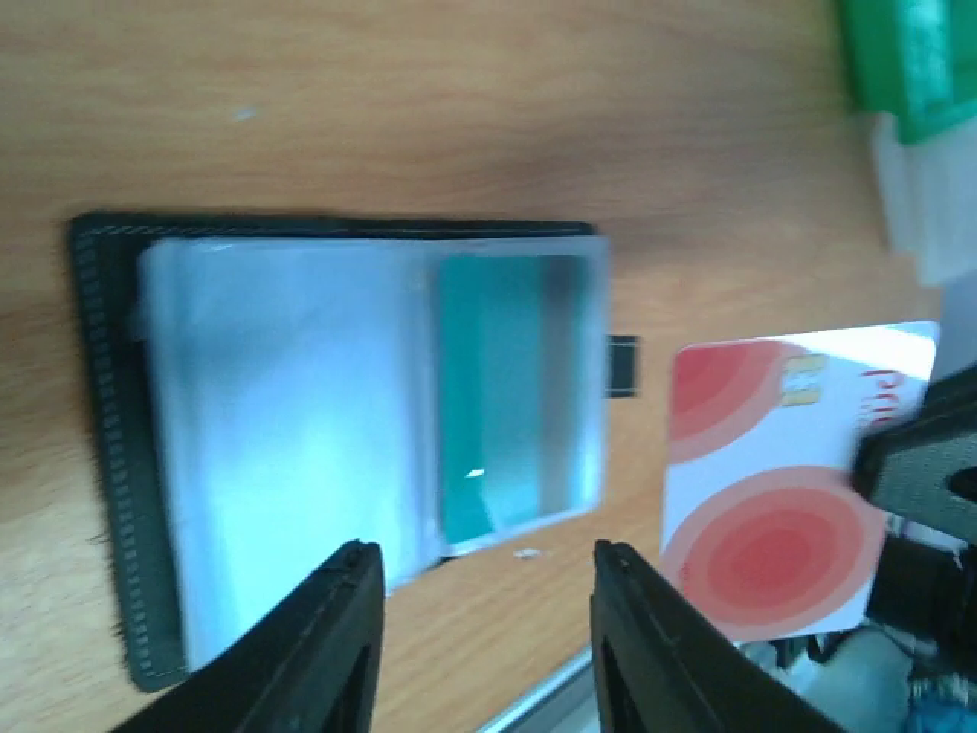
[request] distance from fingertips to the pale credit card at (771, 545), in centimetres? Digits only.
[reply] 7.4
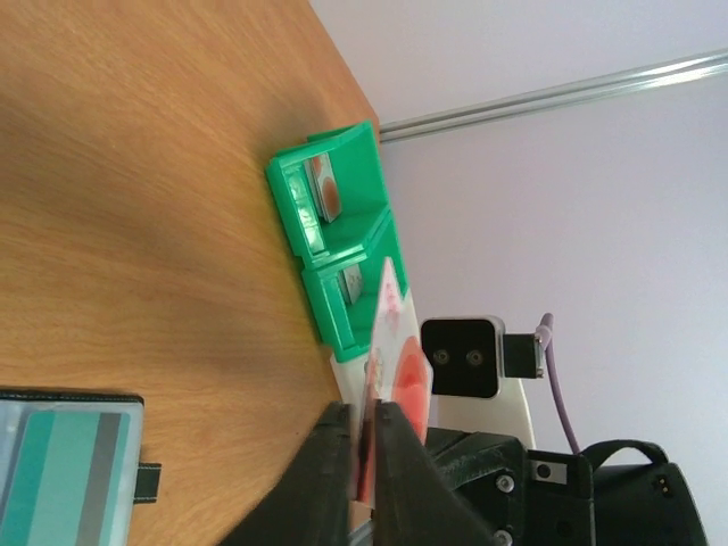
[request] distance from fingertips to the card holder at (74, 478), in centimetres? Digits only.
[reply] 20.8
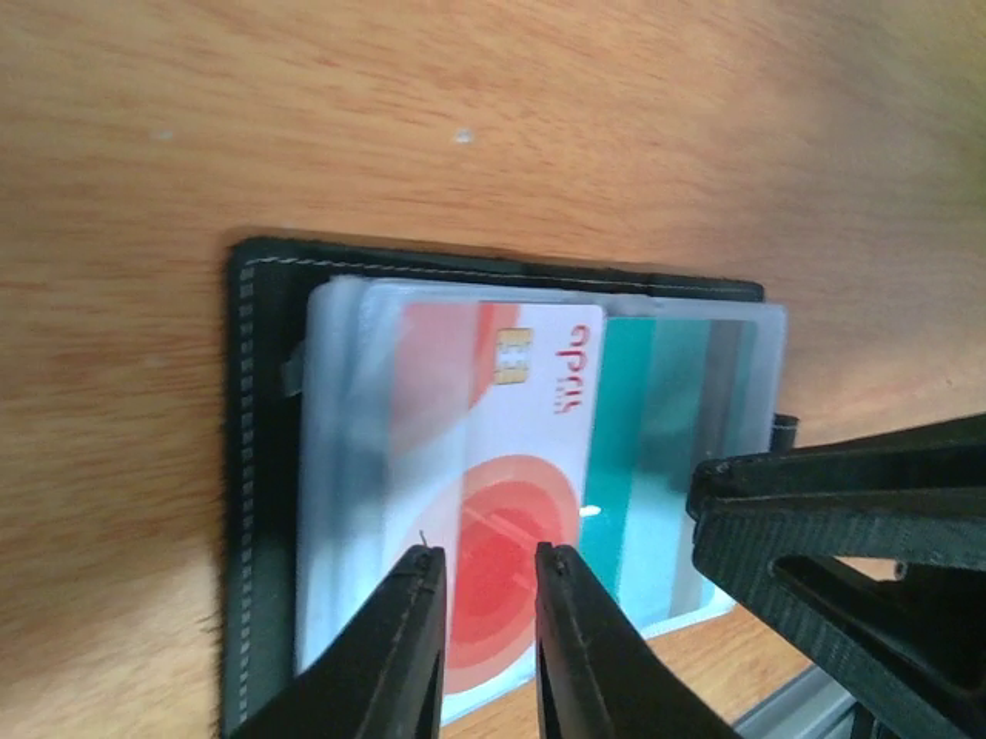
[request] distance from fingertips to the card holder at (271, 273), in centimetres? Digits only.
[reply] 6.0
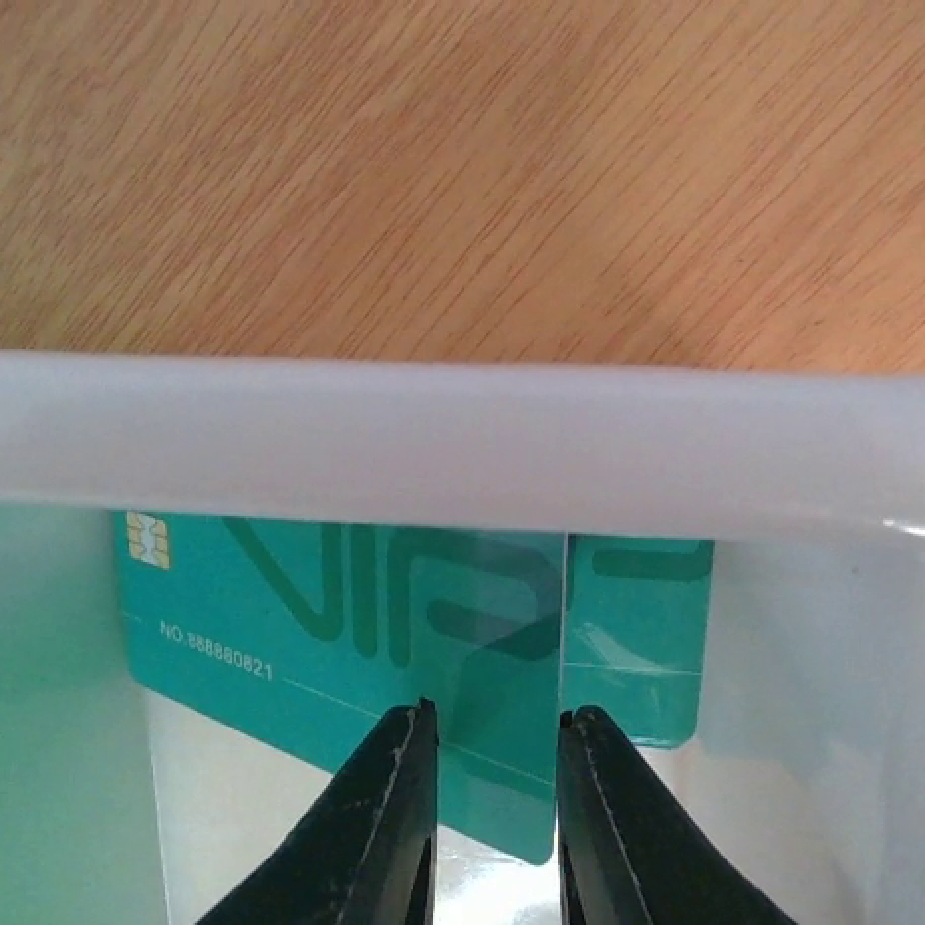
[request] distance from fingertips to the teal credit card at (286, 630), in centimetres? Digits only.
[reply] 4.2
